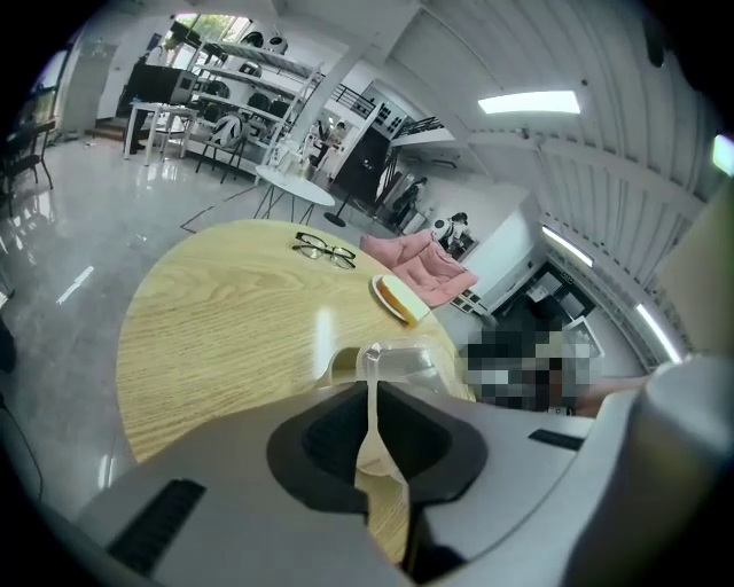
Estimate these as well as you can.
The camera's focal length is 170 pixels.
Query: Measure how much further back the spot at (510, 280) is relative to the spot at (295, 273).
Result: 3.27 meters.
Query: Can you tell me which is farther away, the spot at (491, 155) or the spot at (219, 388)?
Result: The spot at (491, 155).
Query: What depth does the camera see the spot at (453, 289) at?
Result: 1.17 meters.
Query: Can you tell how far the spot at (232, 206) is from the camera?
Result: 1.41 meters.
Query: I'd like the distance from the camera to the spot at (419, 225).
Result: 4.10 meters.
Query: Straight-line distance, the spot at (219, 388) to the spot at (510, 280)?
Result: 5.00 meters.
Query: Find the real distance, not the image one, between the spot at (453, 289) and the spot at (491, 155).
Result: 3.24 meters.
